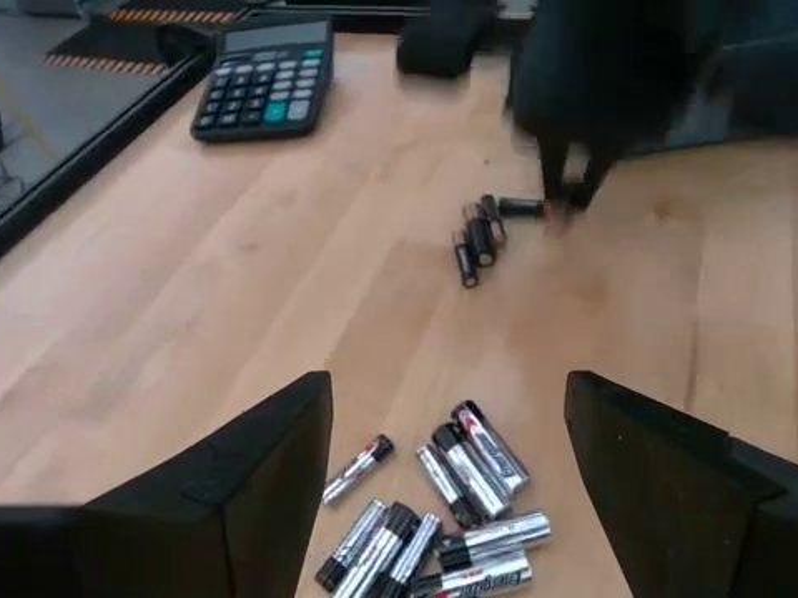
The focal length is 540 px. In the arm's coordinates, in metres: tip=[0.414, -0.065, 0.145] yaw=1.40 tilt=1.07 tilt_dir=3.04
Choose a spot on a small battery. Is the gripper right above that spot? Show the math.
Small battery: pixel (487, 441)
Where the gripper would land: (476, 584)
Error right in the image ≈ 0.011 m
Error up in the image ≈ 0.062 m
Image right, in the arm's axes = (cos(yaw), sin(yaw)) = (cos(1.40), sin(1.40)) = (0.170, 0.985)
Image up, in the arm's axes = (-sin(yaw), cos(yaw)) = (-0.985, 0.170)
Move = error right × image right + error up × image up = 0.011 × (0.170, 0.985) + 0.062 × (-0.985, 0.170) = (-0.059, 0.021) m
Target = tip + move = (0.414, -0.065) + (-0.059, 0.021) = (0.355, -0.044) m
Distance to move = √((-0.059)² + 0.021²) = 0.063 m
Lined up (within 0.02 m)? 0.063 ≥ 0.02, so no
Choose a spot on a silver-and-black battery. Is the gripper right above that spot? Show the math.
Silver-and-black battery: pixel (479, 545)
Where the gripper would land: (476, 584)
Error right in the image ≈ 0.003 m
Error up in the image ≈ 0.015 m
Image right, in the arm's axes = (cos(yaw), sin(yaw)) = (cos(1.40), sin(1.40)) = (0.170, 0.985)
Image up, in the arm's axes = (-sin(yaw), cos(yaw)) = (-0.985, 0.170)
Move = error right × image right + error up × image up = 0.003 × (0.170, 0.985) + 0.015 × (-0.985, 0.170) = (-0.014, 0.006) m
Target = tip + move = (0.414, -0.065) + (-0.014, 0.006) = (0.400, -0.059) m
Distance to move = √((-0.014)² + 0.006²) = 0.015 m
Lined up (within 0.02 m)? 0.015 < 0.02, so yes
